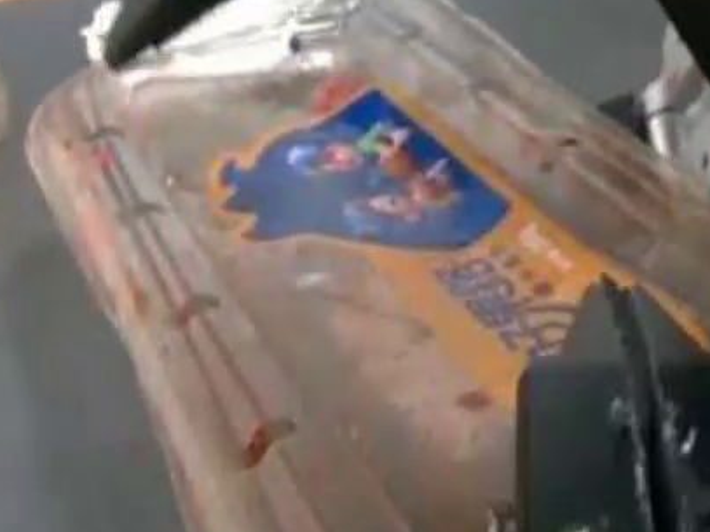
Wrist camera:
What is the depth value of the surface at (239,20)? 299 millimetres
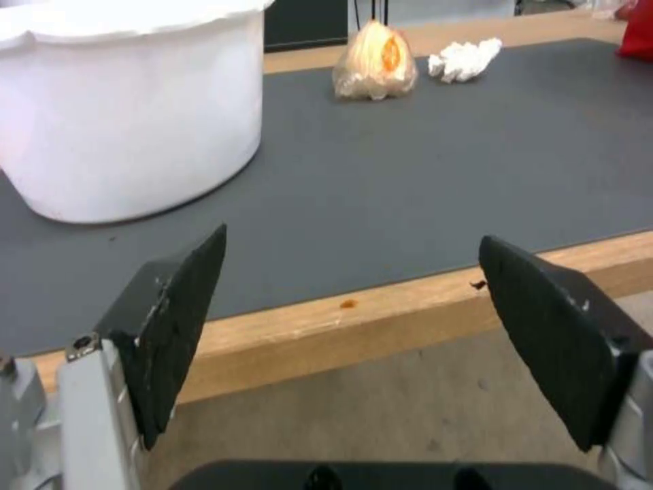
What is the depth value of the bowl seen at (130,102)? 188 millimetres
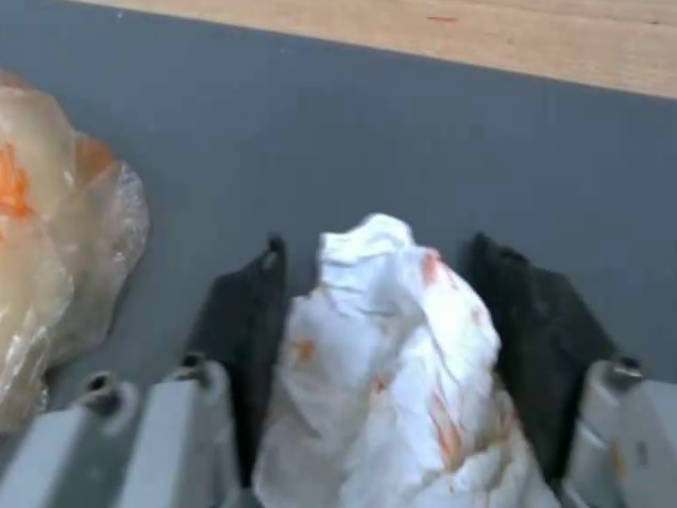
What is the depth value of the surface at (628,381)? 75 millimetres
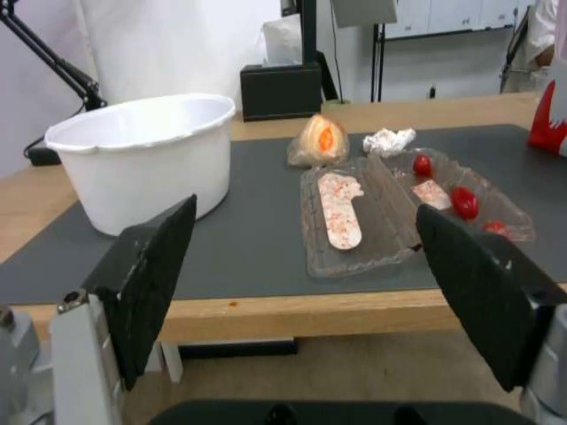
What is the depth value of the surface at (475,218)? 309 millimetres
